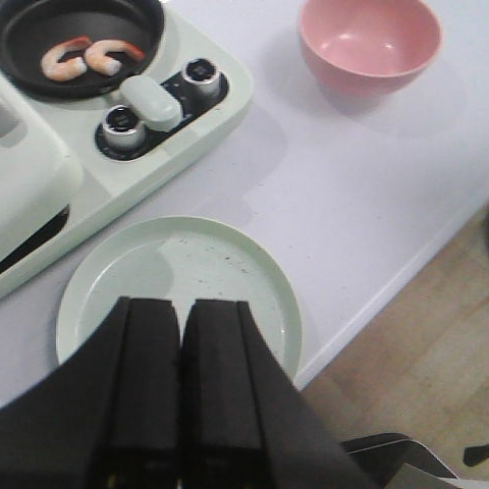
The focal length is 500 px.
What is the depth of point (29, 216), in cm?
32.6
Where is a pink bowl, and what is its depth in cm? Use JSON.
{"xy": [363, 46], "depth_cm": 52.8}
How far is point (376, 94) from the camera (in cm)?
46.6
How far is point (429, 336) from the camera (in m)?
1.194
